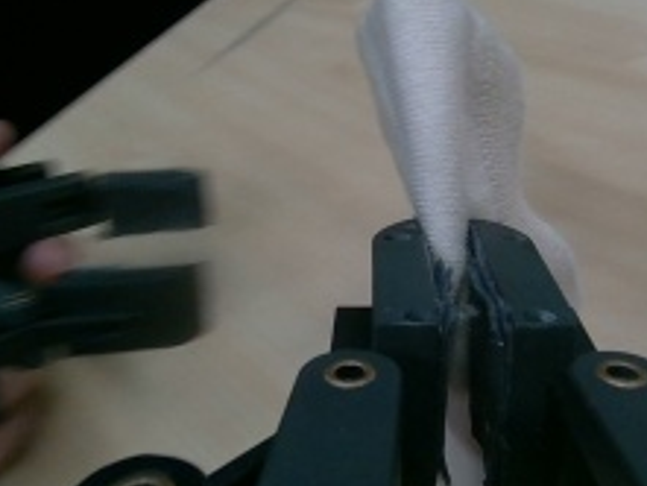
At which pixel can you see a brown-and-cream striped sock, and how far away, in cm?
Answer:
brown-and-cream striped sock not found
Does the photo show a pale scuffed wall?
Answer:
no
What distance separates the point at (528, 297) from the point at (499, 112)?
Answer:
4 centimetres
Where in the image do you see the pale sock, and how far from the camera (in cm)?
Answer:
(443, 95), 10 centimetres
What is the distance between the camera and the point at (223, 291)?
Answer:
27 centimetres
